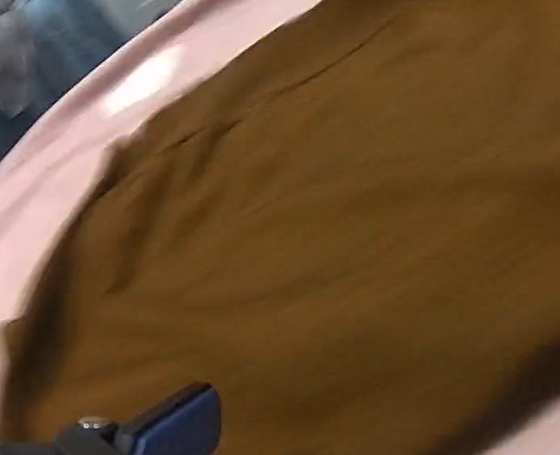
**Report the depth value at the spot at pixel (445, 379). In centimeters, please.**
17.0 centimeters

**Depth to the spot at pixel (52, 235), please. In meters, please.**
0.388 meters

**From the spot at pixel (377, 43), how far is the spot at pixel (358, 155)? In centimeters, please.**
8.9 centimeters

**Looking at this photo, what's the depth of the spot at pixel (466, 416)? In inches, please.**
6.4 inches

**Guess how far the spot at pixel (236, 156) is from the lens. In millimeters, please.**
301 millimeters

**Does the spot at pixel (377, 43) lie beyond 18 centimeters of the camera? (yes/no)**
Yes

